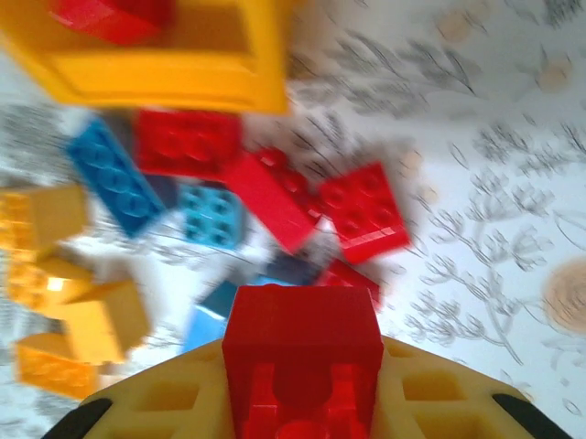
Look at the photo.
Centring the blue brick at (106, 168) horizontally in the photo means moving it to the right.
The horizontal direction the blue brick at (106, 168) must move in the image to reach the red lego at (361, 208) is right.
